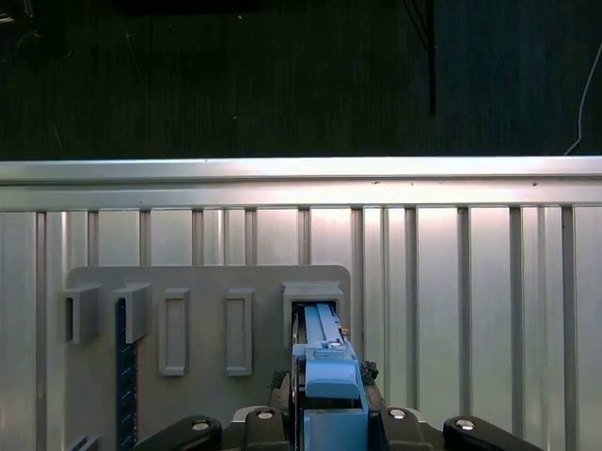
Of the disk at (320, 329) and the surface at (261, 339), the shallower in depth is the disk at (320, 329).
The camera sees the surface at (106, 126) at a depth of 109.4 cm.
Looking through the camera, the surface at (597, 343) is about 27.6 cm away.
